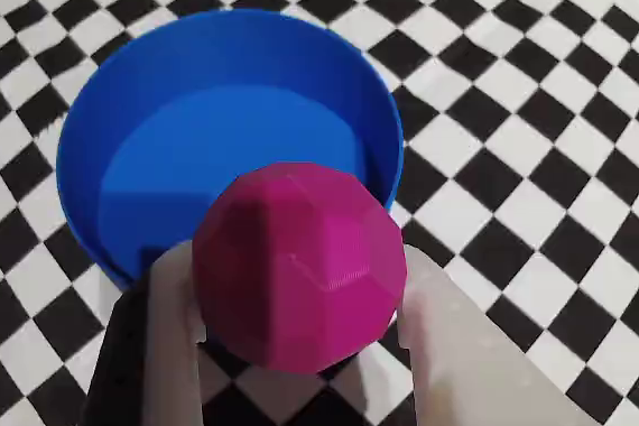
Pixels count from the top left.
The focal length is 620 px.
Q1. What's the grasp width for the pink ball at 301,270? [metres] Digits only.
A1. 0.036

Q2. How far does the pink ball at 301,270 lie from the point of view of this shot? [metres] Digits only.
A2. 0.091

